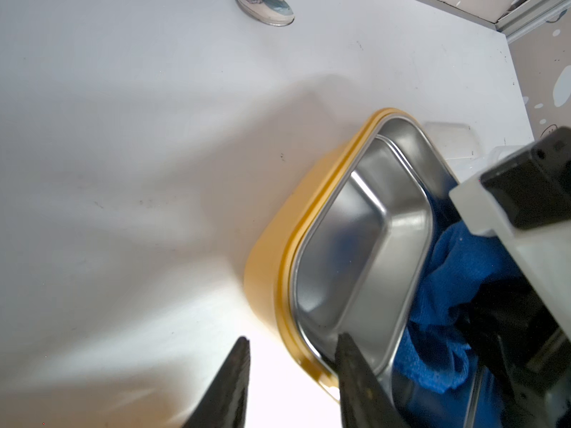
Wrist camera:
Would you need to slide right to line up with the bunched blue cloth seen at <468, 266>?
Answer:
yes
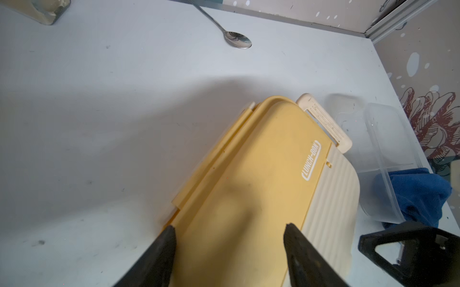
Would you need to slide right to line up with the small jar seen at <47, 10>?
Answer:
no
